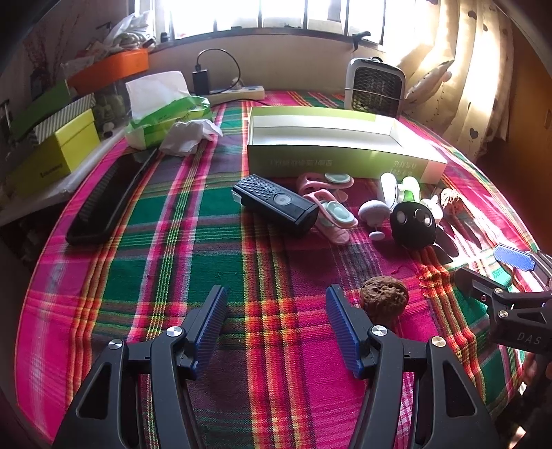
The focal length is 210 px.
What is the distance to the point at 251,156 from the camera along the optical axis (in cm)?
18.2

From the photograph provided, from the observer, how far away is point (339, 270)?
136mm

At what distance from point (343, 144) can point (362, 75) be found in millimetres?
183

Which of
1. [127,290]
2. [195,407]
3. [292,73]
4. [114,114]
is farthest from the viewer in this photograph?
[292,73]

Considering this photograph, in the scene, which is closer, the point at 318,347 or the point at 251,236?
the point at 318,347

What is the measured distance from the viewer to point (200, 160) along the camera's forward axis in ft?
0.759

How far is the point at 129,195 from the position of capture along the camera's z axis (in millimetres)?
183

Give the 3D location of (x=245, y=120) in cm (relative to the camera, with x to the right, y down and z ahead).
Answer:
(-5.1, -19.5, 32.1)

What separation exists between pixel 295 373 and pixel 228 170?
0.195 metres

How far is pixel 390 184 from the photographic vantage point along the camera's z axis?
0.159 metres

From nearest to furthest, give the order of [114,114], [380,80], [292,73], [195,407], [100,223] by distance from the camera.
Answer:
[195,407] → [100,223] → [380,80] → [114,114] → [292,73]

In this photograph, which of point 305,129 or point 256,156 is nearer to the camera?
point 256,156

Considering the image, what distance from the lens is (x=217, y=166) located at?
8.64 inches

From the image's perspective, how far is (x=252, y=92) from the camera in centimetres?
41.5

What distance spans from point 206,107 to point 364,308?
0.341 meters

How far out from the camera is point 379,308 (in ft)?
0.330

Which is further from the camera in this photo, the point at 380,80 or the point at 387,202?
the point at 380,80

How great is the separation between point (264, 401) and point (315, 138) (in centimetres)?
29.1

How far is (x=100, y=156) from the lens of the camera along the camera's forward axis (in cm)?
28.8

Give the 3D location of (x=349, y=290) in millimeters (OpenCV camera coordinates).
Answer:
(47, 35, 126)

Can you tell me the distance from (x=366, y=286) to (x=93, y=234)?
0.223 metres

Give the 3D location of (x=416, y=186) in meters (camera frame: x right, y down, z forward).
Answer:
(0.125, -0.043, 0.154)

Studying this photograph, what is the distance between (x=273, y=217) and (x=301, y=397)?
0.115m
